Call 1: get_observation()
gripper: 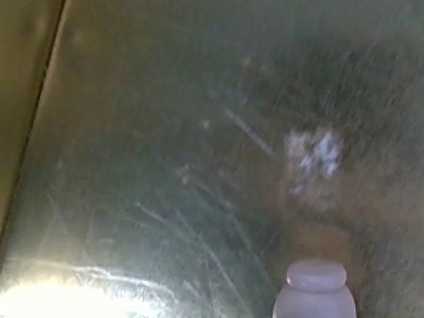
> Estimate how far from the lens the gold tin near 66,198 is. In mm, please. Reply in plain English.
Depth: 105 mm.
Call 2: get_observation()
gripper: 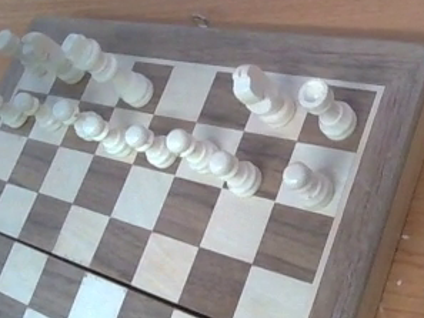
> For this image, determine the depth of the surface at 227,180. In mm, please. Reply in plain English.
It's 252 mm away.
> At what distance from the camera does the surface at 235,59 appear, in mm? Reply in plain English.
I'd estimate 296 mm.
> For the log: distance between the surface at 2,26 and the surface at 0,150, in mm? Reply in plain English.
Best guess: 149 mm.
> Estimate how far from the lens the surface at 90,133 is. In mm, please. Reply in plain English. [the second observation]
Around 299 mm.
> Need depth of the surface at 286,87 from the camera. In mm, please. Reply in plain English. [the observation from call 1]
Somewhere near 95 mm.
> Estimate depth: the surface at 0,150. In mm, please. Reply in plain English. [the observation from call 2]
Maybe 376 mm.
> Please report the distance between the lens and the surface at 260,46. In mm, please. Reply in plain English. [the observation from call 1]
Roughly 96 mm from the viewpoint.
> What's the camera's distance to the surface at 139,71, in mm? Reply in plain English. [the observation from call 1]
The camera is 101 mm from the surface at 139,71.
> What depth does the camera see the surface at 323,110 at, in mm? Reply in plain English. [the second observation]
Depth: 226 mm.
